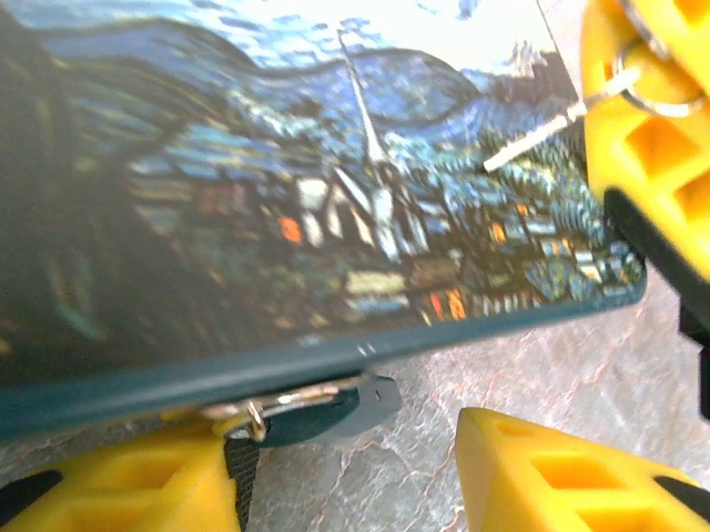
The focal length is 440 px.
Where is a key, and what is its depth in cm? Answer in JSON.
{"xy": [625, 80], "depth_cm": 7.2}
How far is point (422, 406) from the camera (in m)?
0.141
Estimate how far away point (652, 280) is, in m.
0.274
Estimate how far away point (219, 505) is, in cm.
7.1
